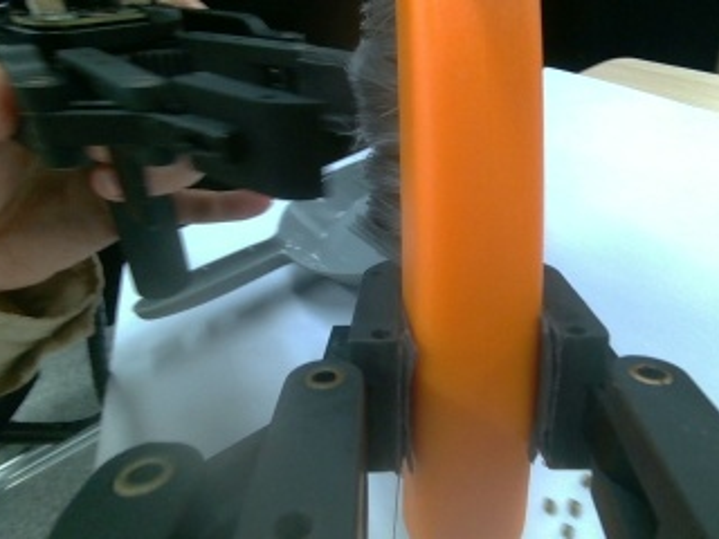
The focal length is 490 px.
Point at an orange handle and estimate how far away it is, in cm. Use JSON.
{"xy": [468, 39], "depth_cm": 7.4}
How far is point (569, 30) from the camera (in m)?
1.077
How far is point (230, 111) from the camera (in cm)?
11.0
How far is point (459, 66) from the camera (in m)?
0.075
